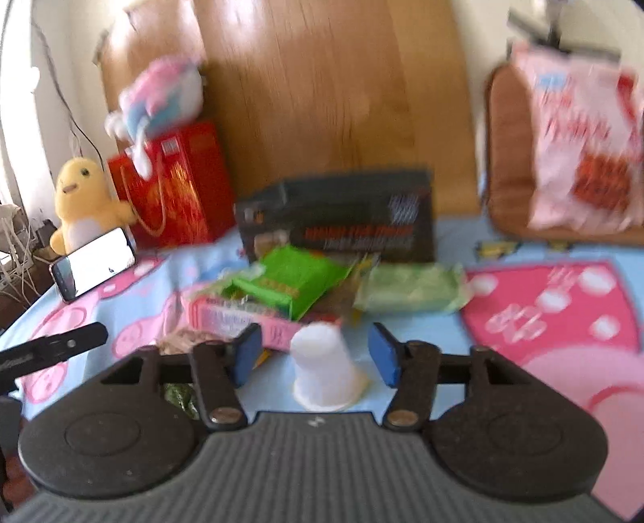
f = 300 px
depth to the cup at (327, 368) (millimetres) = 153
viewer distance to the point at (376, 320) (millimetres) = 227
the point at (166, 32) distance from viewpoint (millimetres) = 410
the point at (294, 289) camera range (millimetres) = 201
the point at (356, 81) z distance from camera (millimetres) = 369
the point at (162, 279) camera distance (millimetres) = 373
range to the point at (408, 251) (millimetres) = 251
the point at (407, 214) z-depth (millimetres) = 237
